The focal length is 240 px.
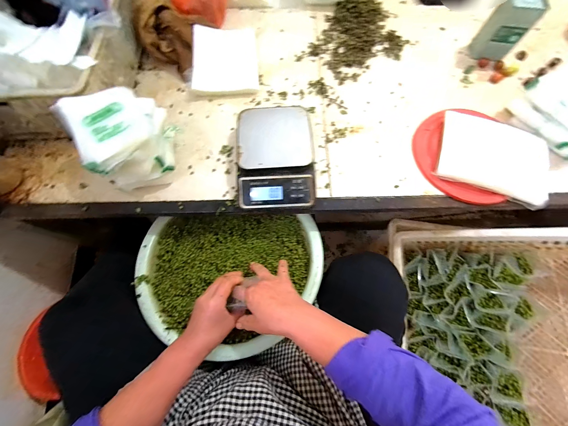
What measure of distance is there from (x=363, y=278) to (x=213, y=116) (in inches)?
19.05

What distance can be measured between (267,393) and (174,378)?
142 millimetres

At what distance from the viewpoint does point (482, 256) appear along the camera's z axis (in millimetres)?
544

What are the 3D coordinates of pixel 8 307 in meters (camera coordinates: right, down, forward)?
(-0.740, 0.253, 0.640)

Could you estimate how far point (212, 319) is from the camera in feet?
1.238

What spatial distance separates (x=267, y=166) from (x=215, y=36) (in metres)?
0.430

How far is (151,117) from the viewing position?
1.443 feet

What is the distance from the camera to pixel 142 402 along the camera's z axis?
0.320 meters

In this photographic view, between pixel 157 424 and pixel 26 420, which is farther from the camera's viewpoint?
pixel 26 420

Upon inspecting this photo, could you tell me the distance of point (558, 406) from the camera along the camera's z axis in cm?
48.1

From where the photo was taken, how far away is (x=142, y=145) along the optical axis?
408 mm

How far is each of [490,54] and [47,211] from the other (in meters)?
1.095

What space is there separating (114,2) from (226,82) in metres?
0.283

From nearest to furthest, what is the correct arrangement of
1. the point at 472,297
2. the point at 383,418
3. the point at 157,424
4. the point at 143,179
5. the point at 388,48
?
the point at 383,418 < the point at 157,424 < the point at 143,179 < the point at 472,297 < the point at 388,48

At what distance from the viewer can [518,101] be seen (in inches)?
20.64

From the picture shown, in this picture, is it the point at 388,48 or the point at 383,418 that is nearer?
the point at 383,418

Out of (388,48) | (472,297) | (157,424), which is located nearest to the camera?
(157,424)

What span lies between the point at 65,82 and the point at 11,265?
0.606 meters

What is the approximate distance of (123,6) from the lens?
556mm

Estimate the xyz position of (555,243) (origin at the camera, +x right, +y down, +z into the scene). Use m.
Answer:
(0.558, 0.063, 0.491)

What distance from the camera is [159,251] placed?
1.744 feet

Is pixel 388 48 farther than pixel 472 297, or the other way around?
pixel 388 48

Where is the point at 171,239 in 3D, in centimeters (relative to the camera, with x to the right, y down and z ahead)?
(-26.0, 6.1, 54.8)
